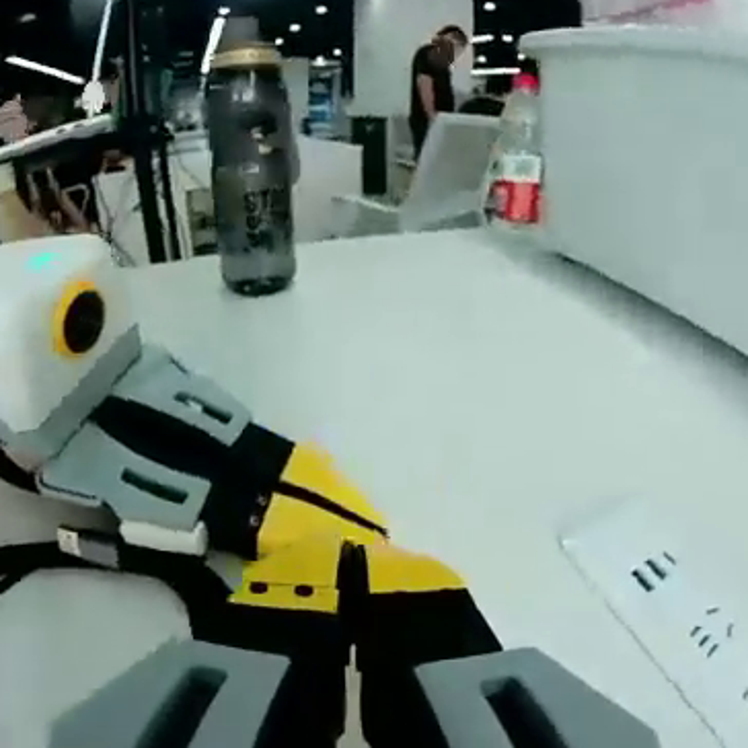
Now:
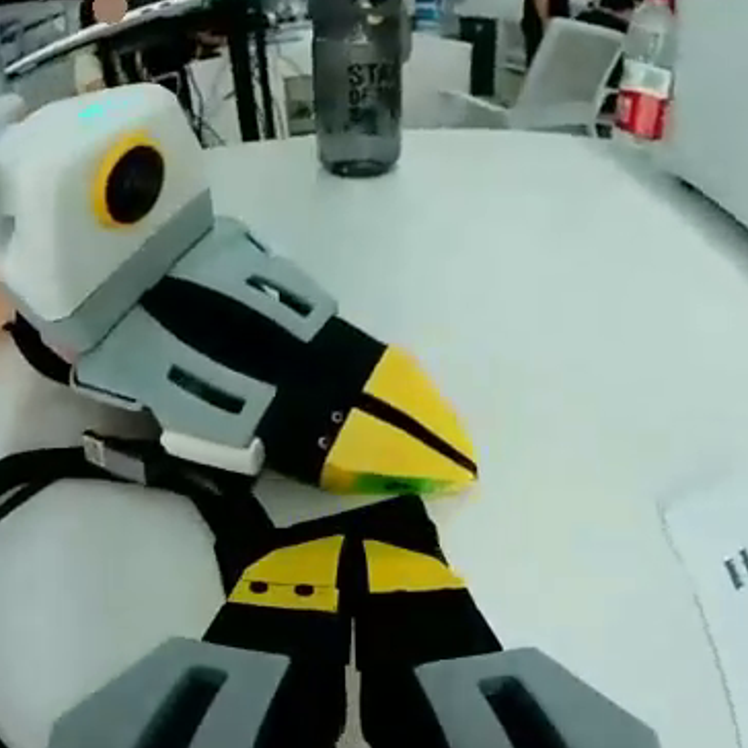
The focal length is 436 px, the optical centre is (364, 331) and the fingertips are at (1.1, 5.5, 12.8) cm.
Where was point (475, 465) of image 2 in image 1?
[385, 529]
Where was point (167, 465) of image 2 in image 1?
[128, 552]
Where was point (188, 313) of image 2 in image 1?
[130, 425]
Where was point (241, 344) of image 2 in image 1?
[176, 448]
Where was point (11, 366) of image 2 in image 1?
out of view
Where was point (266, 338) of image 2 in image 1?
[196, 443]
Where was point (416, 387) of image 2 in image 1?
[326, 473]
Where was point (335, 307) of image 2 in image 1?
[250, 415]
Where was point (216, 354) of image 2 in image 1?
[158, 457]
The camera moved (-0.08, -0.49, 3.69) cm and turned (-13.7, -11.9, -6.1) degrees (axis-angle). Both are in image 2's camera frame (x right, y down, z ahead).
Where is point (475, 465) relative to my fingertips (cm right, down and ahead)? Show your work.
In image 1: (385, 529)
Lens distortion: too large to triangulate
Estimated depth: about 13.5 cm
Right of the camera: about 3.7 cm
Down from the camera: about 4.4 cm
Offset = (right, down, depth) - fingertips = (3.7, 4.4, 13.5) - (1.1, 5.5, 12.8) = (2.6, -1.1, 0.7) cm
Between the fingers? maybe
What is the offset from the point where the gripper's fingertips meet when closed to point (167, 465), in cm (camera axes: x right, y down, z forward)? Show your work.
In image 1: (128, 552)
Lens distortion: too large to triangulate
Estimated depth: about 13.3 cm
Right of the camera: about -6.7 cm
Down from the camera: about 4.6 cm
Offset = (right, down, depth) - fingertips = (-6.7, 4.6, 13.3) - (1.1, 5.5, 12.8) = (-7.8, -0.9, 0.5) cm
Between the fingers? no
